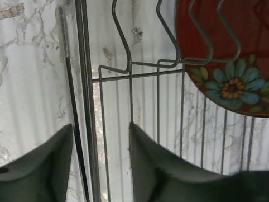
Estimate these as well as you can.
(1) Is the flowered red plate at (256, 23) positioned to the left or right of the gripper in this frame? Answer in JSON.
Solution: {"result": "right"}
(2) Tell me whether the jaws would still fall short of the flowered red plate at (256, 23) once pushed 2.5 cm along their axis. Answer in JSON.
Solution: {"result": true}
